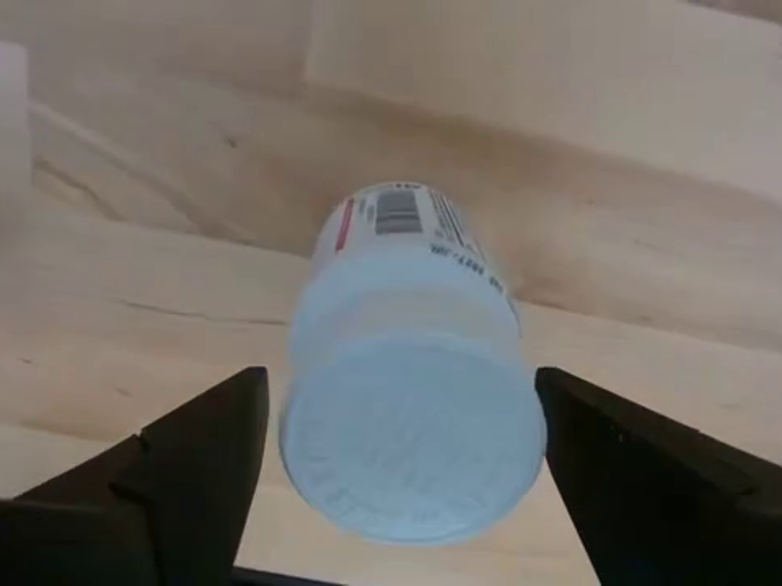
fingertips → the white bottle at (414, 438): 0.025 metres.
